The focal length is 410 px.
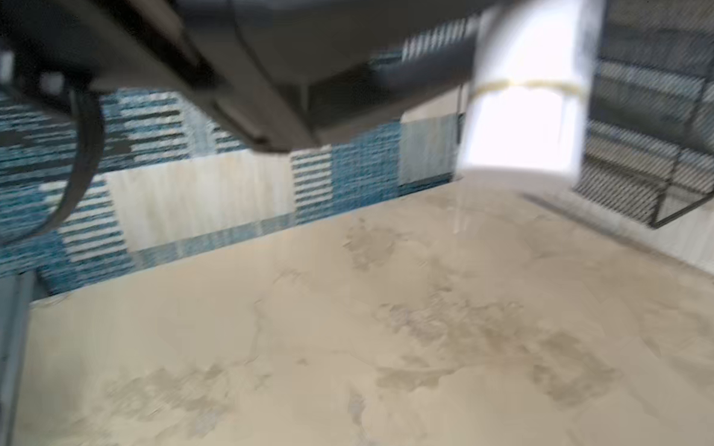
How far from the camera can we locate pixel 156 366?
0.38 m

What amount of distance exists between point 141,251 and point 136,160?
0.402 ft

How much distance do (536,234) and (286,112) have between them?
0.56 m

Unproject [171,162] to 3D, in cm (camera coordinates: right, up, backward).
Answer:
(-25.4, 7.5, -57.5)

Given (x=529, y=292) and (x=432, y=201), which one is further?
(x=432, y=201)

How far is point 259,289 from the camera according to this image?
484 millimetres

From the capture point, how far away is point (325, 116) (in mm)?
112

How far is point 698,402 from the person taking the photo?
328mm

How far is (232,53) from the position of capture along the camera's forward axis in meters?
0.07

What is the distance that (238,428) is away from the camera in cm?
32.1

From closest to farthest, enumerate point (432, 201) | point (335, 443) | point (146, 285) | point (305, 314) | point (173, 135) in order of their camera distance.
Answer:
1. point (335, 443)
2. point (305, 314)
3. point (146, 285)
4. point (173, 135)
5. point (432, 201)

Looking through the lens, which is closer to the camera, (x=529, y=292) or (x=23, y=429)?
(x=23, y=429)

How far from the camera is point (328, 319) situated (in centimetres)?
43.4

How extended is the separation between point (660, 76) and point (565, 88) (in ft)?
1.87

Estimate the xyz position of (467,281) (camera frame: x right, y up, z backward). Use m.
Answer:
(0.134, -0.068, -0.490)

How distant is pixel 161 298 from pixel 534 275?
0.45 meters

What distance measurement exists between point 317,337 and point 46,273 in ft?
1.30

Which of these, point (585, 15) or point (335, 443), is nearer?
point (585, 15)

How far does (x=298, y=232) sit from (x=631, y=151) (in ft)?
1.55

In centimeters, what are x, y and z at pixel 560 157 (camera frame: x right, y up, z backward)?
(3.9, 1.1, -8.0)

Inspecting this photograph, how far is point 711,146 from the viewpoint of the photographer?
477mm

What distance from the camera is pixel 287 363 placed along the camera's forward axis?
1.246 feet

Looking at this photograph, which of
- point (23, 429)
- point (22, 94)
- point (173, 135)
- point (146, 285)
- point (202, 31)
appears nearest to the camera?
point (202, 31)
